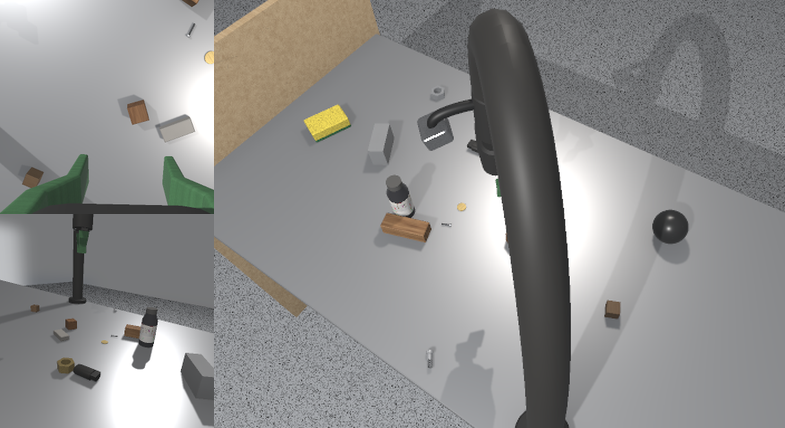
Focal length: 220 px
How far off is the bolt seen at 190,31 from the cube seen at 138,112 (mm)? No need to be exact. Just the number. 146
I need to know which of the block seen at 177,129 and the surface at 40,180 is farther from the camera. surface at 40,180
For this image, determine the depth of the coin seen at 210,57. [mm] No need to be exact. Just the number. 330
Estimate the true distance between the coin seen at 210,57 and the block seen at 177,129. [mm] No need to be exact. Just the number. 125
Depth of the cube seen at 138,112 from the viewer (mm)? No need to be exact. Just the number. 341
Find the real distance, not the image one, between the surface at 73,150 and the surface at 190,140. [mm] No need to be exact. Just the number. 209
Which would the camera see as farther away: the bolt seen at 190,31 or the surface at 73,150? surface at 73,150
